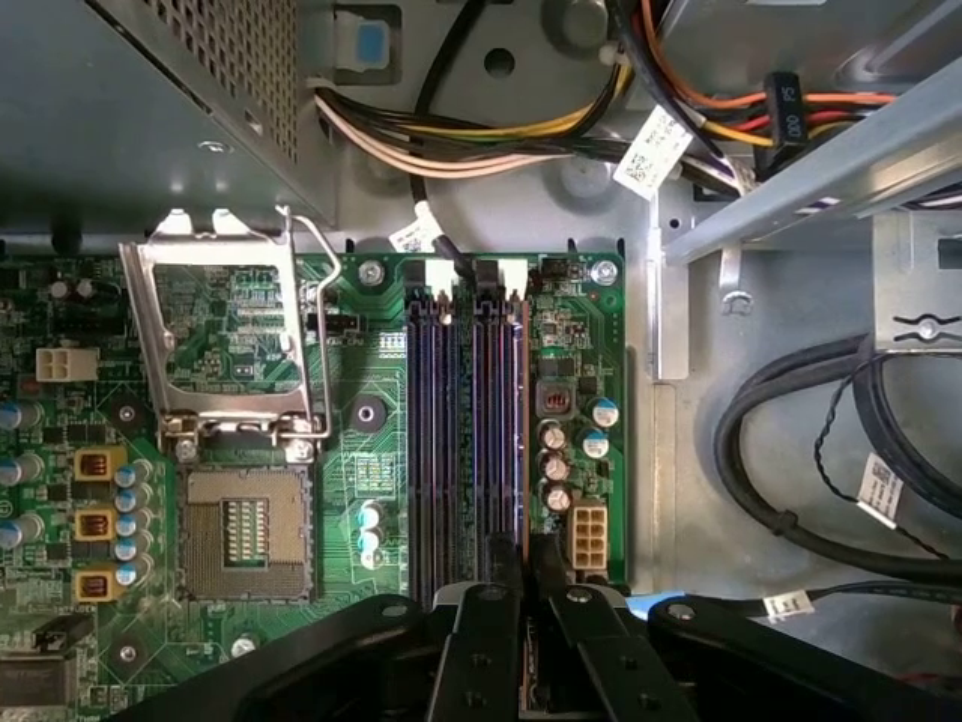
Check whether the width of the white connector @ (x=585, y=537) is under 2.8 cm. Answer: yes
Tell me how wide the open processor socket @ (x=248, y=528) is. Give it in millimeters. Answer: approximately 40 mm
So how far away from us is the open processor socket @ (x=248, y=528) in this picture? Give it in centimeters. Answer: approximately 18.2 cm
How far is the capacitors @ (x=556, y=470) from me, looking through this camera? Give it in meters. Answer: approximately 0.172 m
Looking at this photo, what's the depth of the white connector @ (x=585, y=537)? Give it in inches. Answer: approximately 6.8 in
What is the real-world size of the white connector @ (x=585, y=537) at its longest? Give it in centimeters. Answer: approximately 2.1 cm
